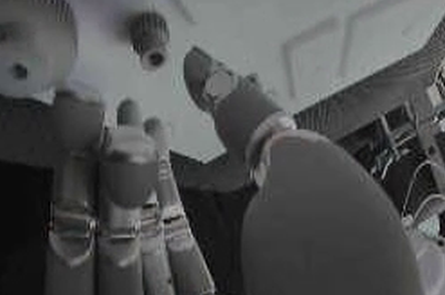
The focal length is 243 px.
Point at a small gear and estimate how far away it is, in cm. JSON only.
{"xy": [148, 35], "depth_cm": 11.5}
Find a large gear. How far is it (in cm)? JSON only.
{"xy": [17, 31], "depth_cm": 7.4}
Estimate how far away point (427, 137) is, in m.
0.912
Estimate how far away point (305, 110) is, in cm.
35.8
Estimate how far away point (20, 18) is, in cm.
7.3
